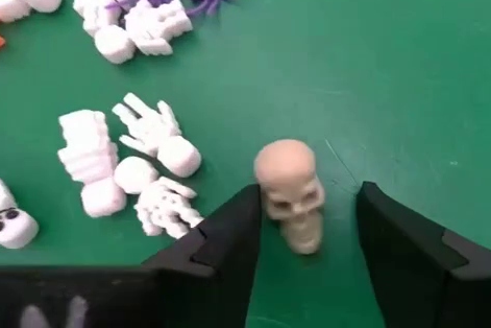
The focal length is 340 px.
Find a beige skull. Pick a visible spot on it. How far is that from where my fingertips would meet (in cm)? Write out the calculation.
Where the fingertips would meet: pixel (308, 199), depth: about 10.9 cm
Beige skull: pixel (290, 192), depth: about 9.6 cm
Ahead = object depth - fingertip depth = 9.6 - 10.9 = -1.3 cm
Right of the fingertips: about -0.7 cm
Down from the fingertips: about -0.4 cm
Total distance = sqrt(ahead^2 + right^2 + down^2) = sqrt((-1.3)^2 + (-0.7)^2 + (-0.4)^2) = 1.5 cm
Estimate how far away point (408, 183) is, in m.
0.104
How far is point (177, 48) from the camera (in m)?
0.128
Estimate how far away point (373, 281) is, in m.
0.094
